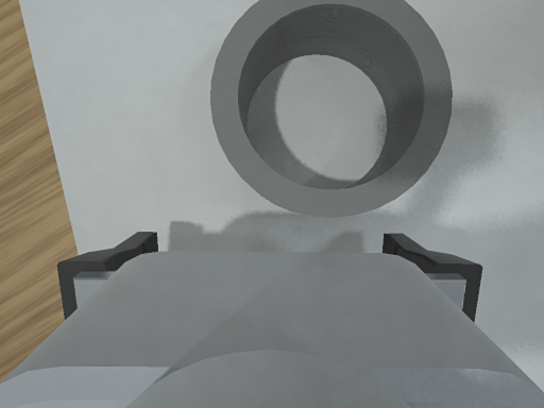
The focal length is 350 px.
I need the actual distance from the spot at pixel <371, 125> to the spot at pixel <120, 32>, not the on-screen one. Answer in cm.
14.6 cm
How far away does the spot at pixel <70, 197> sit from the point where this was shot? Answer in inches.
7.5 in
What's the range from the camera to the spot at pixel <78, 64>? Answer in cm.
19.2 cm
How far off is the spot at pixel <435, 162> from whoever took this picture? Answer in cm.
19.0 cm
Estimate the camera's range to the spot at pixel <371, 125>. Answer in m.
0.191 m
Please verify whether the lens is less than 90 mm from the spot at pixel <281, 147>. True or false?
false
